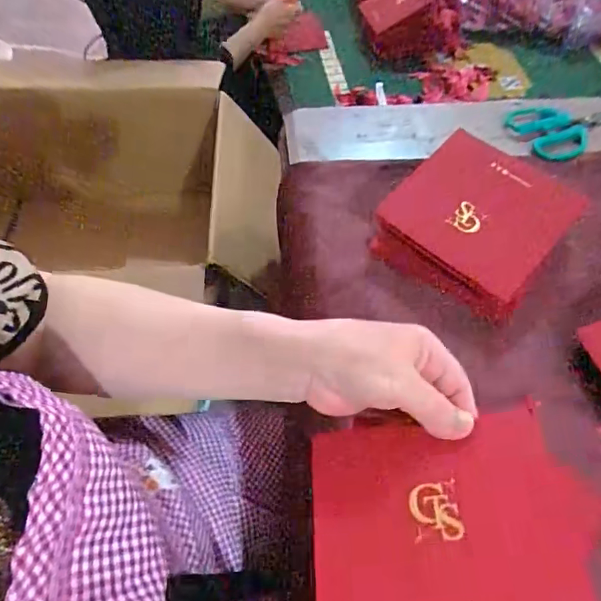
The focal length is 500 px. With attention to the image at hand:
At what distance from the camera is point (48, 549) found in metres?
0.24

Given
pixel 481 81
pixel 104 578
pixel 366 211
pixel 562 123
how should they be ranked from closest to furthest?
1. pixel 104 578
2. pixel 366 211
3. pixel 562 123
4. pixel 481 81

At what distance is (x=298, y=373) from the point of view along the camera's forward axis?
0.986ft

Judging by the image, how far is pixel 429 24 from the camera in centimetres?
108.2

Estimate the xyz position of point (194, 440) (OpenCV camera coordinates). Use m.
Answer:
(-0.114, 0.151, 0.556)

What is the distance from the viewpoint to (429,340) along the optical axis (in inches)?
12.51

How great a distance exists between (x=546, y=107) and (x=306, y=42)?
774 millimetres

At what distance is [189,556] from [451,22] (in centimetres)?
114.8

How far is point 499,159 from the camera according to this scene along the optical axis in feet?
1.52

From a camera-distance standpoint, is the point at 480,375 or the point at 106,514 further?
the point at 480,375

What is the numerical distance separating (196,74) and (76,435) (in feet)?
2.79

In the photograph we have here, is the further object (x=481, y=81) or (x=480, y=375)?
(x=481, y=81)

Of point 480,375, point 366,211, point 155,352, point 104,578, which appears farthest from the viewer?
point 366,211

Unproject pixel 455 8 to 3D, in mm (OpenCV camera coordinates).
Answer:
(343, -647, 1069)

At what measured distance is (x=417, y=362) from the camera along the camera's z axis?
30.2 cm

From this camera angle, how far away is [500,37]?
1119mm

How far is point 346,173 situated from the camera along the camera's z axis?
53.0 cm

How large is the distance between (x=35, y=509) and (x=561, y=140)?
1.985 feet

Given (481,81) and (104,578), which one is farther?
(481,81)

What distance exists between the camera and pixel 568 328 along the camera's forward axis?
41.9 cm

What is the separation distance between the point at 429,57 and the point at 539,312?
0.98 m

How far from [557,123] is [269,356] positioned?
48.7cm

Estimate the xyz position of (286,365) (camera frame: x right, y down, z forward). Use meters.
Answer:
(-0.008, 0.039, 0.301)
